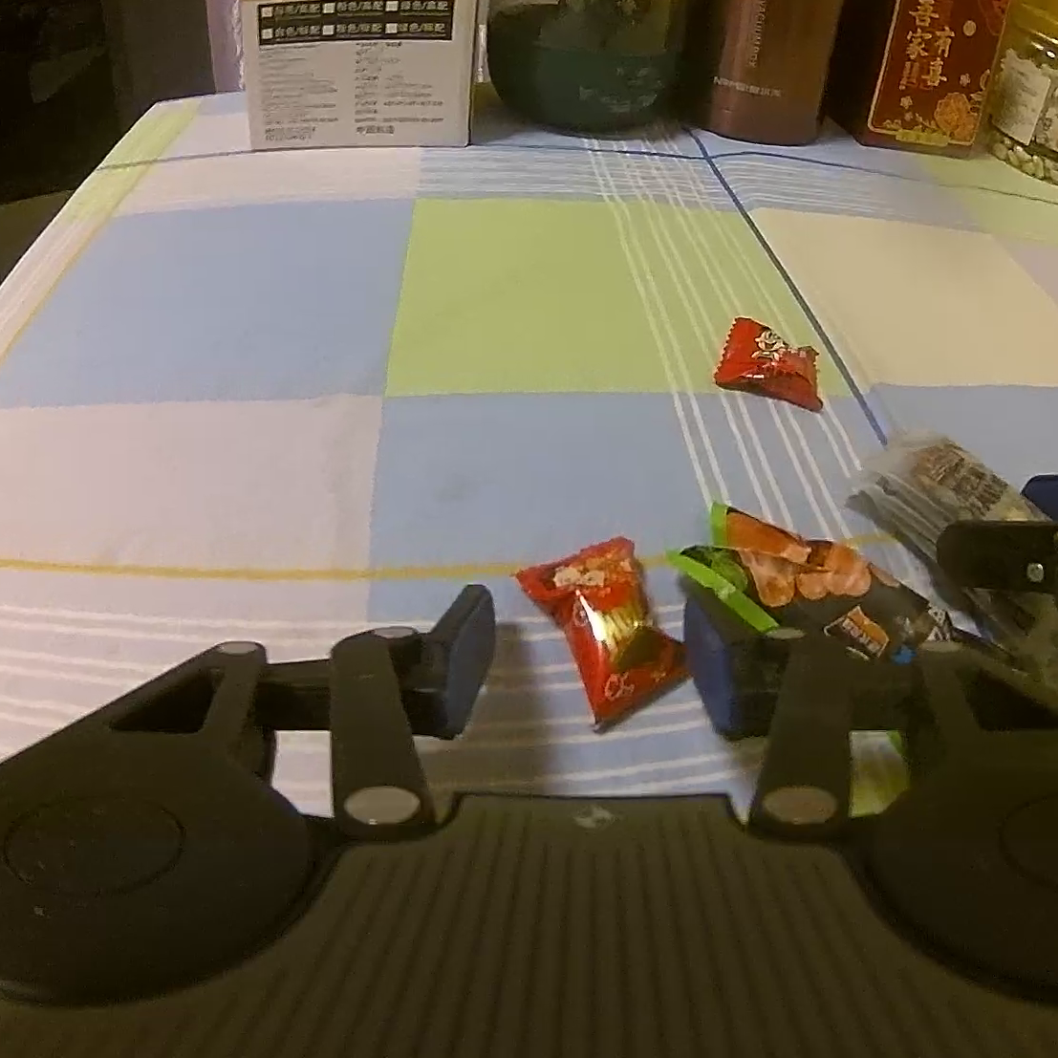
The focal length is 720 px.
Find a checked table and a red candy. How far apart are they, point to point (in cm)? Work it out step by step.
Checked table: pixel (229, 321), depth ≈ 25.3 cm
Red candy: pixel (607, 632), depth ≈ 16.1 cm
Gap across the image ≈ 17.0 cm
Depth gap = 25.3 - 16.1 = 9.2 cm
Distance = √(gap across the image² + depth gap²) = √(17.0² + 9.2²) = 19.3 cm
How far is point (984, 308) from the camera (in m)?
0.32
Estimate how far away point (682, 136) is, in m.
0.43
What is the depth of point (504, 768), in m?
0.15
